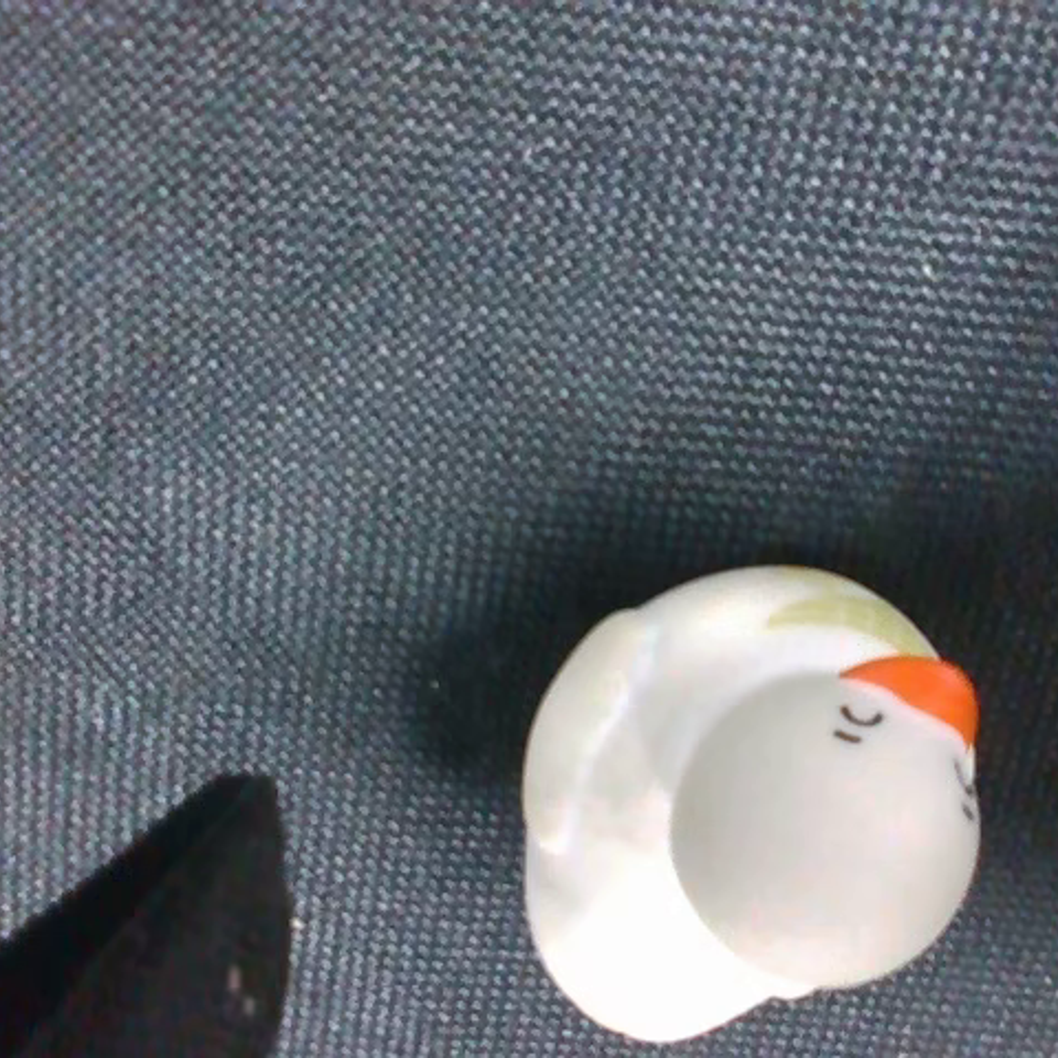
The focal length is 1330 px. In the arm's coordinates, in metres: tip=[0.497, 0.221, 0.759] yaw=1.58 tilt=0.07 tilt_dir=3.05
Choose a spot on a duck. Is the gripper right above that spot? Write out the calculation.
Duck: pixel (750, 818)
Where the gripper would land: (677, 863)
Offset right in the image: about 0.006 m
Offset up in the image: about 0.008 m
Image right, in the arm's axes = (cos(yaw), sin(yaw)) = (cos(1.58), sin(1.58)) = (-0.009, 1.000)
Image up, in the arm's axes = (-sin(yaw), cos(yaw)) = (-1.000, -0.009)
Move = offset right * image right + offset up * image up = 0.006 * (-0.009, 1.000) + 0.008 * (-1.000, -0.009) = (-0.008, 0.006) m
Goal = tip + move = (0.497, 0.221) + (-0.008, 0.006) = (0.489, 0.227) m
Distance to move = sqrt((-0.008)^2 + 0.006^2) = 0.010 m
Lined up (within 0.02 m)? 0.010 < 0.02, so yes
